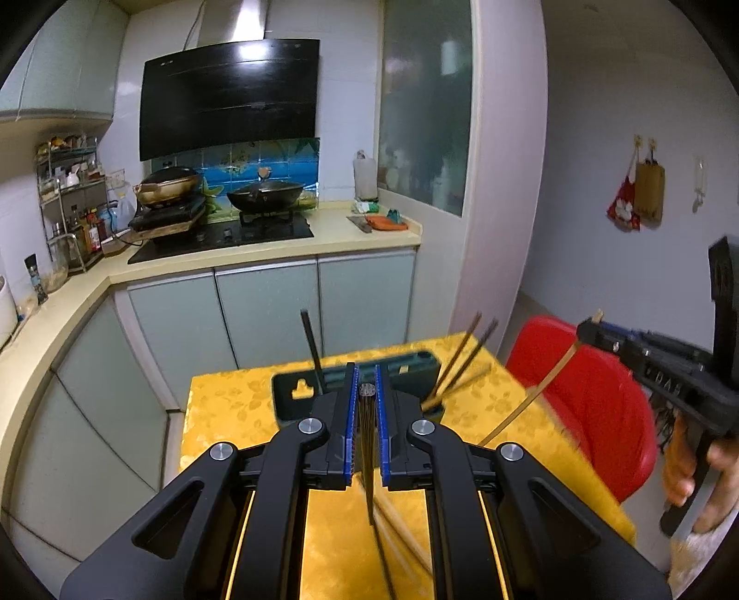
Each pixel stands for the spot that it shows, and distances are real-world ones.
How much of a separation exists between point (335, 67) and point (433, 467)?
1.588 m

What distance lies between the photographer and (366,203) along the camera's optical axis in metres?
1.350

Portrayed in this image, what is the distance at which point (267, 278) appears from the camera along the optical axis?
3.052 feet

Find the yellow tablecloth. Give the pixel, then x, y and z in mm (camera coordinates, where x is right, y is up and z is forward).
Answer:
[240,415], at (-226, -200, 443)

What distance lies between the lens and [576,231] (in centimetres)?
160.5

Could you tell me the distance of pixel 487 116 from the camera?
0.619 metres

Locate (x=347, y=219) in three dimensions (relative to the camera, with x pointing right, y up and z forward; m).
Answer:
(-0.089, 0.377, 1.234)

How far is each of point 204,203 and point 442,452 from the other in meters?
1.411

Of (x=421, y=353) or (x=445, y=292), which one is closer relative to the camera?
(x=421, y=353)

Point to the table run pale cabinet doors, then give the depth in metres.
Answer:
[268,314], 0.997 metres

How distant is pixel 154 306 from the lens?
0.816 meters

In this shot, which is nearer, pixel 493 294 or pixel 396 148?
pixel 493 294

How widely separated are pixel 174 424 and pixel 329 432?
1.428 meters

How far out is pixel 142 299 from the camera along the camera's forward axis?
0.785 meters

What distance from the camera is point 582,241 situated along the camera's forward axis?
5.172 ft

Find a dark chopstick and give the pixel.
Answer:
[367, 443]

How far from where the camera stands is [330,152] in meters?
1.287

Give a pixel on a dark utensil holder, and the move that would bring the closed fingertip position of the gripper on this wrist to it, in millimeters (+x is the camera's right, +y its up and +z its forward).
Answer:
(295,399), offset (-95, -93, 223)

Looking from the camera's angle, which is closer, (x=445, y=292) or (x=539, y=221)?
(x=445, y=292)

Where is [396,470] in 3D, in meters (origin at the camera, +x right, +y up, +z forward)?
(0.007, -0.043, 0.063)

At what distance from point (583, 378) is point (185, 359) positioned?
56.76 inches

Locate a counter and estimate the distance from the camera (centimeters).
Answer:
(369, 240), 99.2 centimeters
